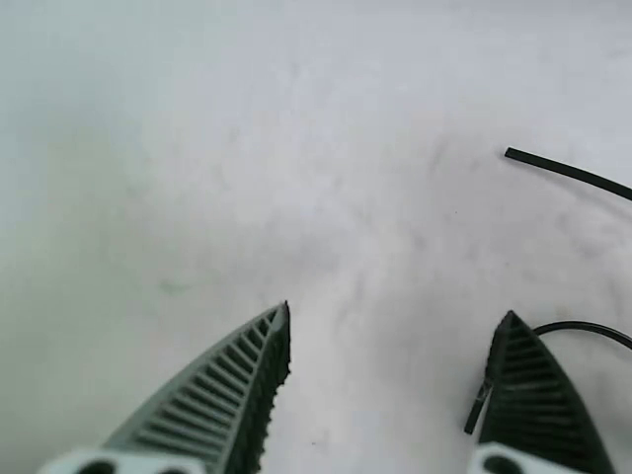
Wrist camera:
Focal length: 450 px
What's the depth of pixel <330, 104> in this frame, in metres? 0.192m
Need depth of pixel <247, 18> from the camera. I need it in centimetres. 19.9cm
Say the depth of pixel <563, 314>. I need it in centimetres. 17.7cm
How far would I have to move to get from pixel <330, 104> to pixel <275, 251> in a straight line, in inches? 2.7in
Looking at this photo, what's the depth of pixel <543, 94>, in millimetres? 193mm
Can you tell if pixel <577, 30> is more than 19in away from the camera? no
